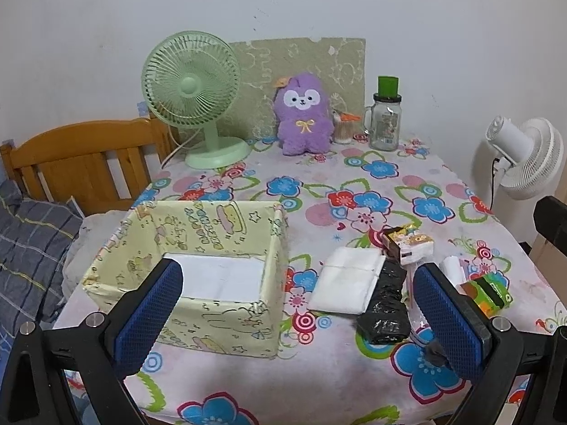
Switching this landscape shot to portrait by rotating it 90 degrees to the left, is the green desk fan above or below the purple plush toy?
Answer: below
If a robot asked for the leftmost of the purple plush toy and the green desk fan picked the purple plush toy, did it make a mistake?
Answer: yes
